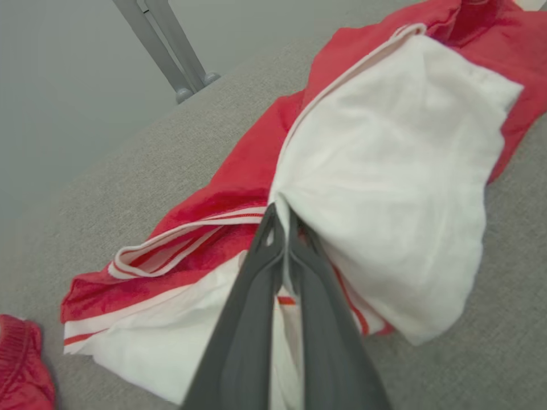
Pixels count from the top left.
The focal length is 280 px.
Prompt: Along the viewing direction, how far away is the spot at (35, 196)?
A. 0.55 m B. 1.16 m
Response: A.

Prompt: How much distance separates the camera from the spot at (510, 226)?
A. 0.23 m B. 0.40 m C. 0.14 m D. 0.08 m
Response: C.

Prompt: What's the distance from my viewpoint to the spot at (210, 20)?
A. 0.30 m B. 0.53 m
Response: B.

Prompt: Work out how far the spot at (154, 243) is from the camera's viewpoint.
A. 0.16 m B. 0.08 m
Response: A.

Prompt: Check whether the distance from the camera to the spot at (531, 95) exceeds 0.4 m.
A. Yes B. No
Response: B.

Prompt: What is the depth value of the spot at (525, 129)?
A. 0.16 m B. 0.11 m
Response: A.

Prompt: the depth at the spot at (74, 213)?
A. 0.44 m B. 0.15 m C. 0.25 m D. 0.76 m
Response: C.

